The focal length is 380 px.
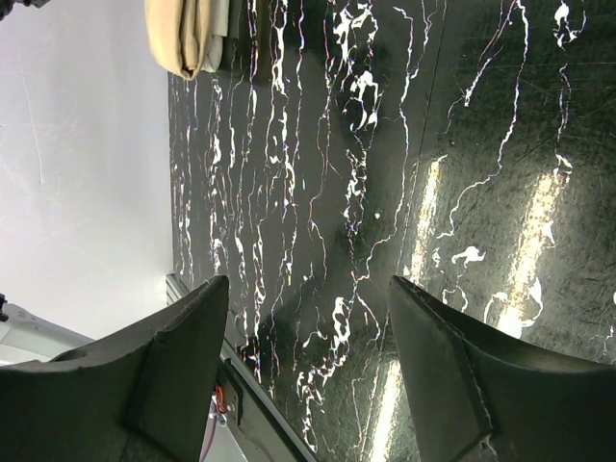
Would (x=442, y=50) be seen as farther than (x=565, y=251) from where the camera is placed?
Yes

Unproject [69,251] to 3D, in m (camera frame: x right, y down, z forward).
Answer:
(-0.476, 0.033, 0.734)

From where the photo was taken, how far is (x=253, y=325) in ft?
1.67

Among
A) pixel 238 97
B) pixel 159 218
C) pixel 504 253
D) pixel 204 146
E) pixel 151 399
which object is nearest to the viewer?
pixel 151 399

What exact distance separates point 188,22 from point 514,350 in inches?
19.52

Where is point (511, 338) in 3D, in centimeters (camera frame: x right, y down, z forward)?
(4.6, 2.4, 8.6)

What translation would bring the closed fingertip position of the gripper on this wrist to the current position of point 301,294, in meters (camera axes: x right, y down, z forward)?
(-0.009, 0.043, 0.248)

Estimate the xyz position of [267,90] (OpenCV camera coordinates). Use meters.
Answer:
(-0.048, -0.155, 0.404)

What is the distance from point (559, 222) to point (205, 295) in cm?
17.6

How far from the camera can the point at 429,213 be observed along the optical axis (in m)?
0.25

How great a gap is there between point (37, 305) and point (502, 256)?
0.84 metres

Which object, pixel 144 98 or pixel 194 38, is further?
pixel 144 98

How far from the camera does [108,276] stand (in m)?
0.79

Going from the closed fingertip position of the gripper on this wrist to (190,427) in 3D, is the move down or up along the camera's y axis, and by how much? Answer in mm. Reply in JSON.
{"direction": "down", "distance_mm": 34}

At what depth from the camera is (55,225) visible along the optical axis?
70.5cm

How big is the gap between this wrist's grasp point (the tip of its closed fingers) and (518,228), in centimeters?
13.1

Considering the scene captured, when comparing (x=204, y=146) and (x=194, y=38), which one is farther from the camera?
(x=204, y=146)

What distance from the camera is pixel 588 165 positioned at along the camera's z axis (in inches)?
6.93

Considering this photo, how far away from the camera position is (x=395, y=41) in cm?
25.9

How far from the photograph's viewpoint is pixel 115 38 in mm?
659

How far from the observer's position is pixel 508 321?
21.7 cm

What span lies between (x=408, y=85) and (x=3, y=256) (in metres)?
0.77

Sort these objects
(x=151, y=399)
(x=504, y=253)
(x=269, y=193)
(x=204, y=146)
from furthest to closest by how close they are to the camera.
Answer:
(x=204, y=146)
(x=269, y=193)
(x=504, y=253)
(x=151, y=399)

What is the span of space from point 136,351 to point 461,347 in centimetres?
6.8

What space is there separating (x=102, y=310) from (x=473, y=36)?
0.86m

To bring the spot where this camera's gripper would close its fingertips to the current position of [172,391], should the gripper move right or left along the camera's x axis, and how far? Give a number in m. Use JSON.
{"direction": "left", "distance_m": 0.032}

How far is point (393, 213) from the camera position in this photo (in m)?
0.28
